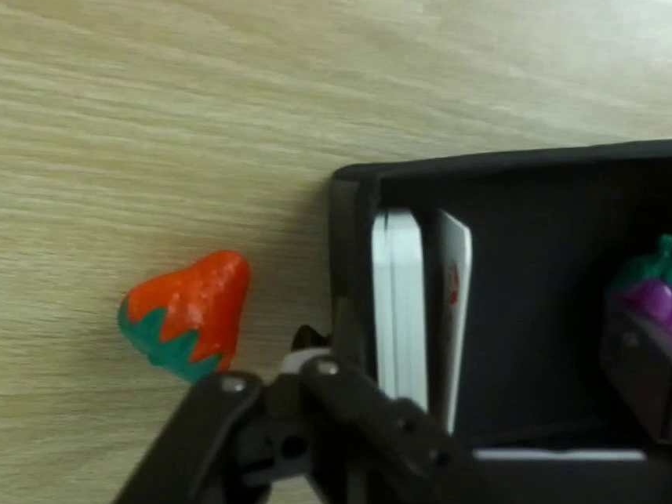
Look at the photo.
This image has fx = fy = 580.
Distance (the surface at [143, 282], the jagged green cap near [155, 346]): 25 mm
depth reading for the jagged green cap near [155, 346]: 200 mm
closer to camera (the surface at [578, 72] vs the surface at [143, 282]): the surface at [143, 282]
camera-to-surface at [25, 71] distance: 213 mm
distance camera to the surface at [317, 163]: 236 mm
camera range to the surface at [105, 487]: 243 mm
the surface at [329, 143] range from camera: 236 mm
